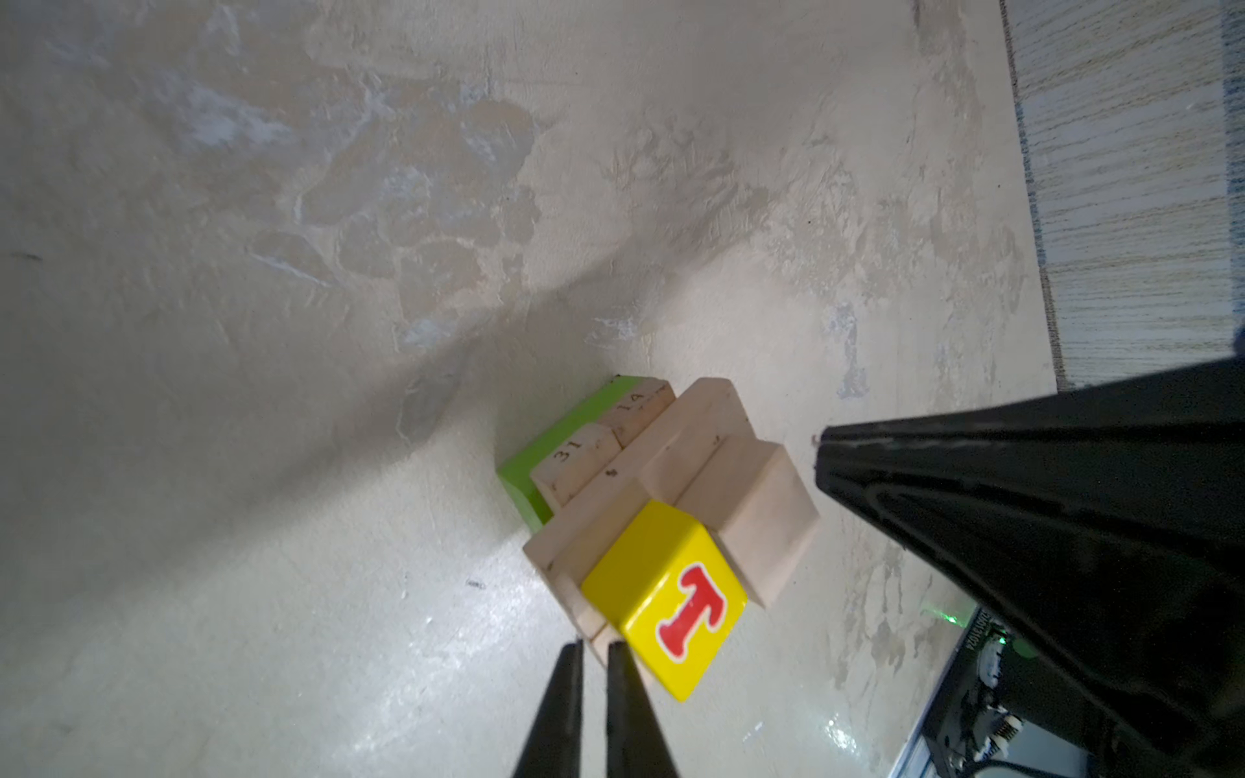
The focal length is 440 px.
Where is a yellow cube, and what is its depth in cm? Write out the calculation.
Position in the image: (663, 591)
Edges: (621, 536), (719, 647)
Apparent size = √((719 - 621)² + (647 - 536)²) = 148 px
Actual size ≈ 3.4 cm
Depth = focal length · actual size / apparent size = 440 · 3.4 / 148 = 10.1 cm
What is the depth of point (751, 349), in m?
0.221
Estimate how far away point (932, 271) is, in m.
0.312
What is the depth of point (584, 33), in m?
0.170
